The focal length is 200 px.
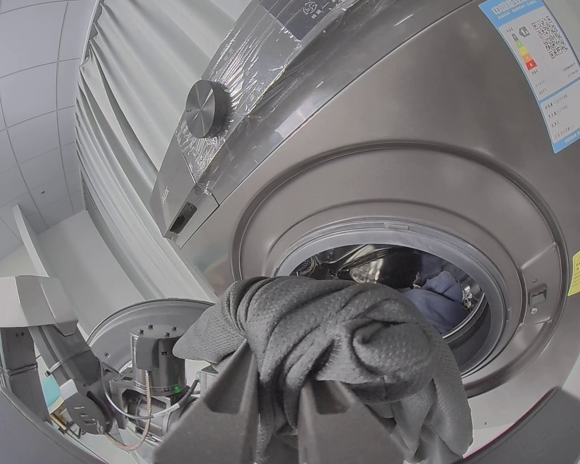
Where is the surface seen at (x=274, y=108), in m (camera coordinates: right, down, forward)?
(-0.011, -0.104, 0.153)

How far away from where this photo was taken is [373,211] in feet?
0.58

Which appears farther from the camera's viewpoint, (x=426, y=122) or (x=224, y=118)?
(x=224, y=118)

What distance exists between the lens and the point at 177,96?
29.95 inches

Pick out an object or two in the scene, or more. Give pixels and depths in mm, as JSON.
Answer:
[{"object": "white curtain", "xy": [125, 125], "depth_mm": 1002}]

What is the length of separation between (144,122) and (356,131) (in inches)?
53.19

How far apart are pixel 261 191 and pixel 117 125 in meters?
1.55

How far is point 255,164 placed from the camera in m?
0.19

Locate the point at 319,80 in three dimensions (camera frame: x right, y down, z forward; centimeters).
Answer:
(2.4, -11.2, 12.8)

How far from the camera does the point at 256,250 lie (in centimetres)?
28.0

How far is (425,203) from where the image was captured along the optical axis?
150 millimetres

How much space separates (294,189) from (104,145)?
1751 mm

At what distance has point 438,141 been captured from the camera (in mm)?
117

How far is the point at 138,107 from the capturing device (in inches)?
35.48

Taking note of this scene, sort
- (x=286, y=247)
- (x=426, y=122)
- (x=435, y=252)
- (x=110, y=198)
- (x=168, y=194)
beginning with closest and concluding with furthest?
(x=426, y=122)
(x=435, y=252)
(x=286, y=247)
(x=168, y=194)
(x=110, y=198)

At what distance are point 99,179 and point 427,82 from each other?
2.29m

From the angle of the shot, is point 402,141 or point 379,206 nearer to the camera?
point 402,141

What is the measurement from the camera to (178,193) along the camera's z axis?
27.0 centimetres
